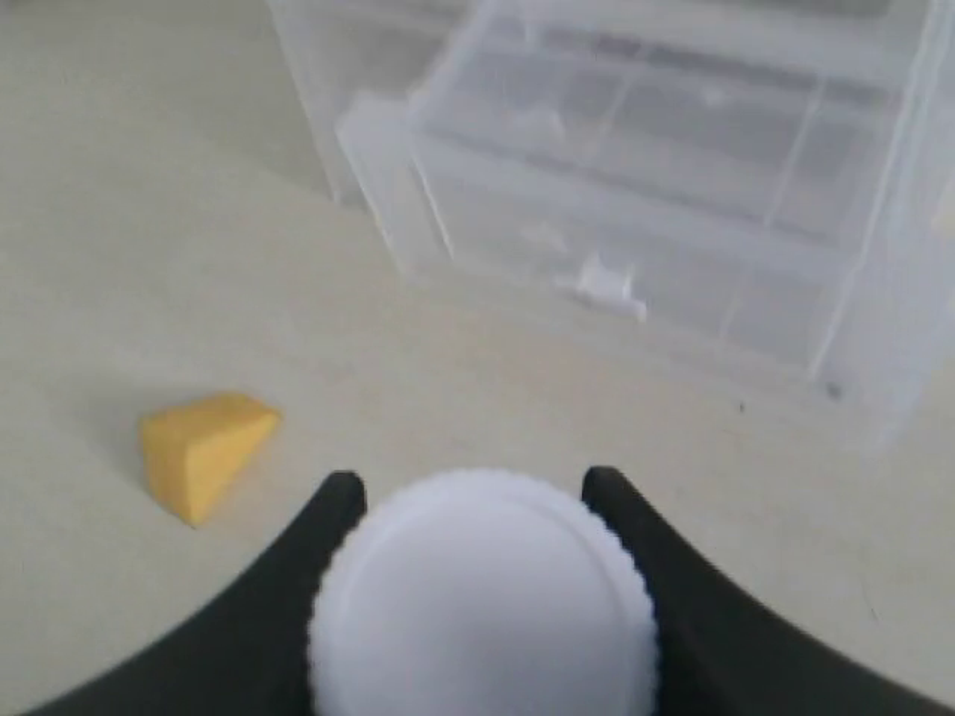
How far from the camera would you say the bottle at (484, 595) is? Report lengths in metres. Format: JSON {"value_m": 0.079}
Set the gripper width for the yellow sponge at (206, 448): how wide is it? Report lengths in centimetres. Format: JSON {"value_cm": 5.3}
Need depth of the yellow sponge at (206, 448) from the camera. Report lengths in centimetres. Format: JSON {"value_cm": 36.9}
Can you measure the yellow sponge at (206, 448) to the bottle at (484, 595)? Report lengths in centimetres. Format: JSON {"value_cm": 32.2}
